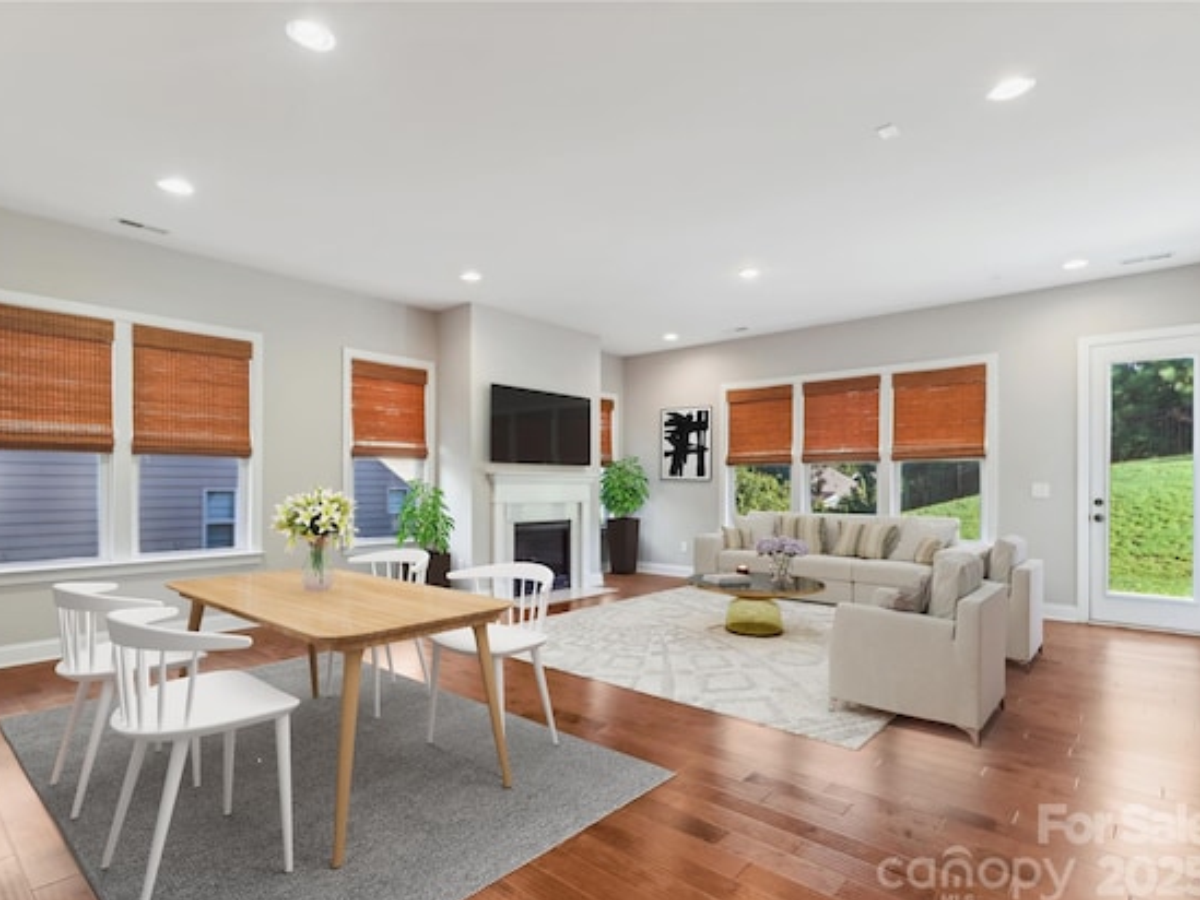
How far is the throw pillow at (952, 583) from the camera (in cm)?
314.9
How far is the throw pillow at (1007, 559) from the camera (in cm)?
409.0
